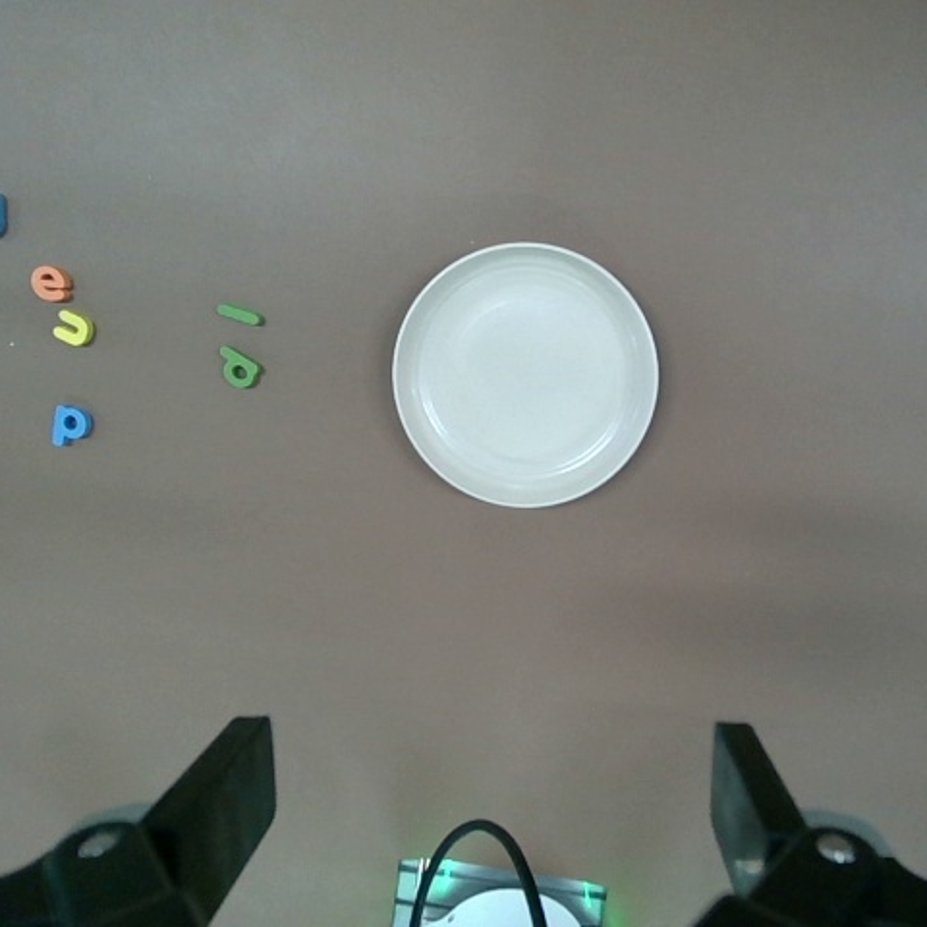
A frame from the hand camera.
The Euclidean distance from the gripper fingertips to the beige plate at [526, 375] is 17.1 inches.
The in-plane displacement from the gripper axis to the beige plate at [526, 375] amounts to 0.1 inches to the left and 3.2 inches up.
